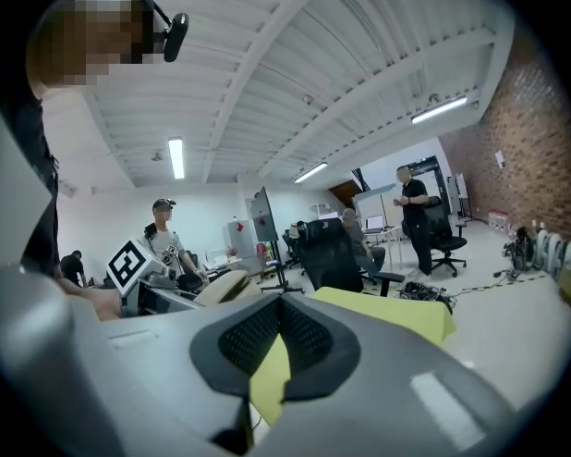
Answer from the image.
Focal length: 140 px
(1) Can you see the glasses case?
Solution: No
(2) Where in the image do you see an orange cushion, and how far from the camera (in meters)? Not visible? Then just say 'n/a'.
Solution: n/a
